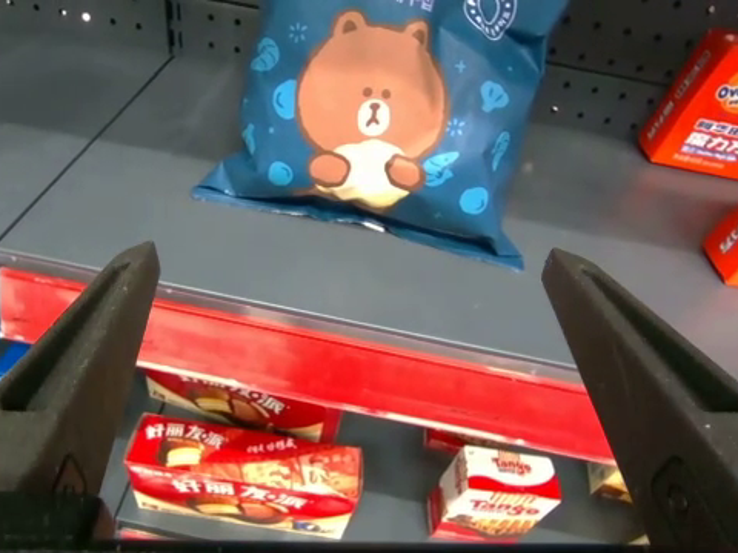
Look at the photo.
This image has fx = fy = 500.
Operator: Could you check if the bag located at (377,106) is closer to the camera than 400 millimetres? Return JSON.
Robot: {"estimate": true}
Operator: Which has the larger depth value, pixel (169,450) or pixel (142,180)? Return JSON.
Robot: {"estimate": "pixel (169,450)"}
Operator: How far does pixel (71,288) lie from the point of view of this shot? Give it in millimeters. Return JSON.
Robot: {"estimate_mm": 251}
Operator: How far back from the lens is pixel (209,481)? Give it in millimeters. Return JSON.
Robot: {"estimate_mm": 486}
Operator: Work out how far pixel (514,180) is from the camera's viewpoint. Give it in millimeters. Return JSON.
Robot: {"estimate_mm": 408}
Operator: Is pixel (14,205) or pixel (678,249) the nearer one? Return JSON.
Robot: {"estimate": "pixel (14,205)"}
